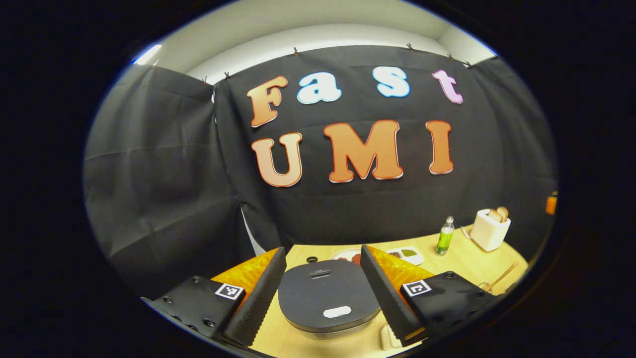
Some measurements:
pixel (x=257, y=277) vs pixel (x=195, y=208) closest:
pixel (x=257, y=277)
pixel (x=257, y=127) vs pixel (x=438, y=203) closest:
pixel (x=438, y=203)
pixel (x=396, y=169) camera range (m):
0.712
